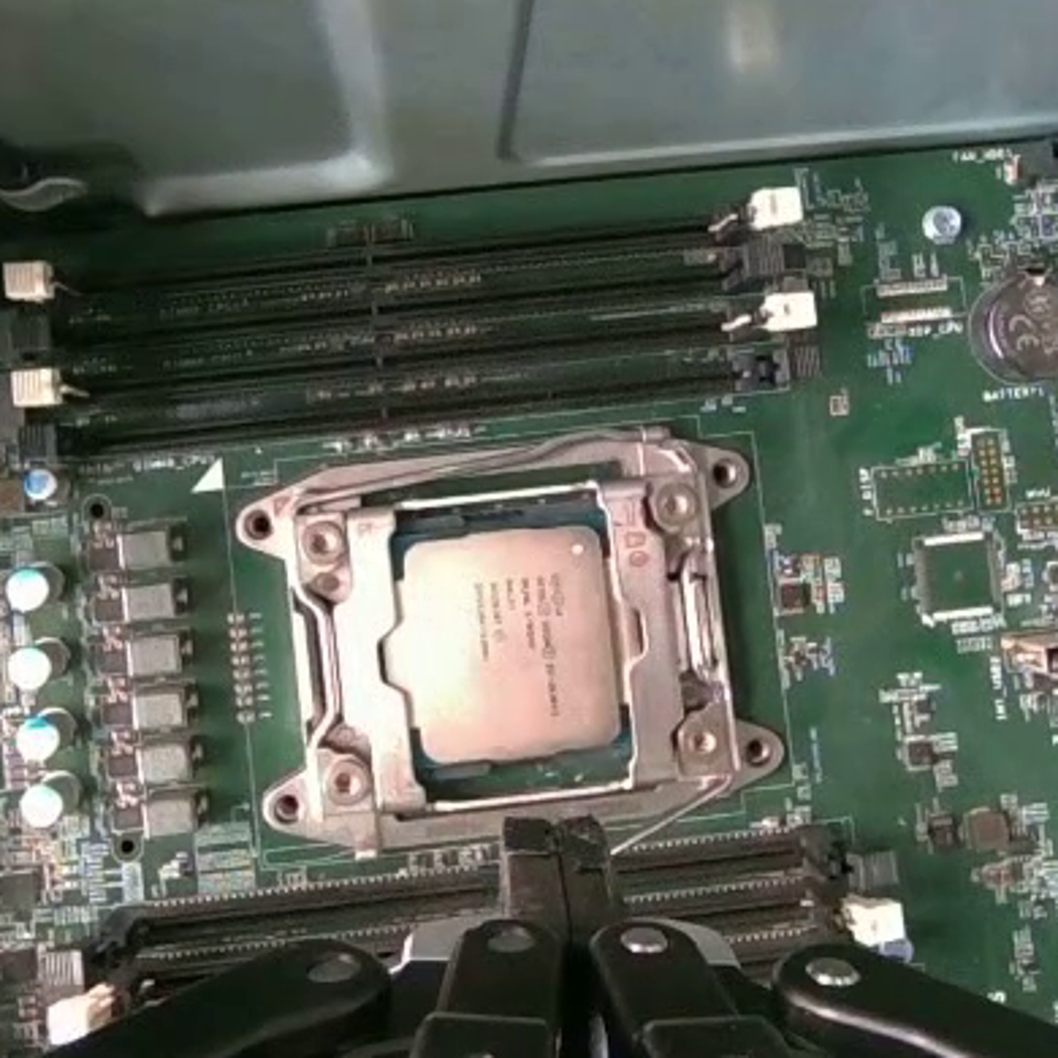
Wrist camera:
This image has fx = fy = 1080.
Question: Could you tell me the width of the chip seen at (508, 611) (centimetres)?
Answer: 4.3 cm

